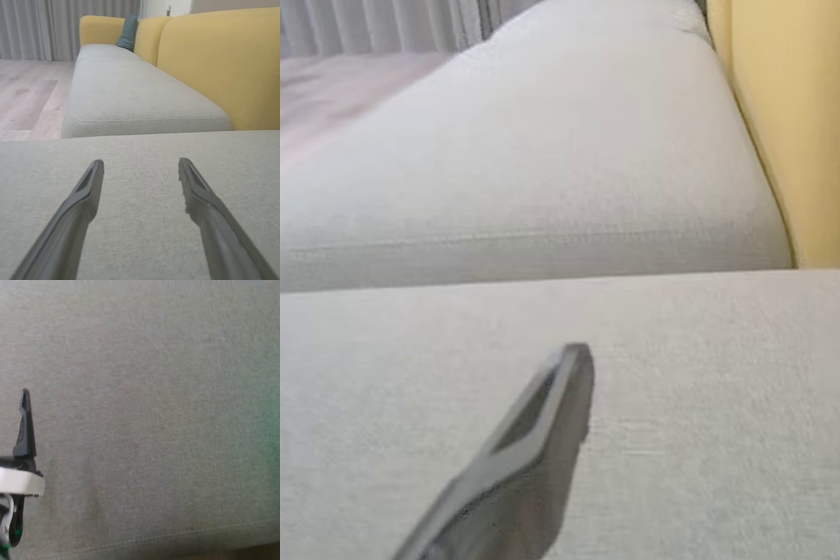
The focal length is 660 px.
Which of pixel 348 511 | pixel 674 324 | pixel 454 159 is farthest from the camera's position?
pixel 454 159

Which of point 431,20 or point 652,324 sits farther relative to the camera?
point 431,20

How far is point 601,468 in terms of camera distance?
0.867 ft

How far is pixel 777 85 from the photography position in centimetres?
71.1

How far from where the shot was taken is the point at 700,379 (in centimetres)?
30.7

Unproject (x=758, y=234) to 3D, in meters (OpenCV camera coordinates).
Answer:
(0.189, -0.045, 0.609)

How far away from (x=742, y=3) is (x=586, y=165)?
25.08 inches

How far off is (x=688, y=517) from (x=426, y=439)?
0.12 m

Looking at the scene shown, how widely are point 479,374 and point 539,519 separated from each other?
25.9 centimetres

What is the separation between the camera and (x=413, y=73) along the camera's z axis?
327.6cm

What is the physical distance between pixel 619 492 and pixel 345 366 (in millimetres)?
180

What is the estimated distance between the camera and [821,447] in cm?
25.4

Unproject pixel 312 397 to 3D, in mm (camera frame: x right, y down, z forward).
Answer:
(-116, 57, 345)

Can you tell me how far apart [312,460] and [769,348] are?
8.41 inches

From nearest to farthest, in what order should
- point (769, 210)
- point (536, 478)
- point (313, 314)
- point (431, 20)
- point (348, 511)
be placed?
point (536, 478)
point (348, 511)
point (313, 314)
point (769, 210)
point (431, 20)

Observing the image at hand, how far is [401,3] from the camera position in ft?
12.30

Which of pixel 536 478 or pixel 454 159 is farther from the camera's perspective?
pixel 454 159

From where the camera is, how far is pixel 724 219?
610 mm

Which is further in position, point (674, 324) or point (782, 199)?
point (782, 199)

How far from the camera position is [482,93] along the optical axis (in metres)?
0.97

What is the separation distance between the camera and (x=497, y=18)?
12.172ft

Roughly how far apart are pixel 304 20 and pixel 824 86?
390.9cm

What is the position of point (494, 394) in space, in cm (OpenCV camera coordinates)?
(-3.0, 5.5, 32.2)
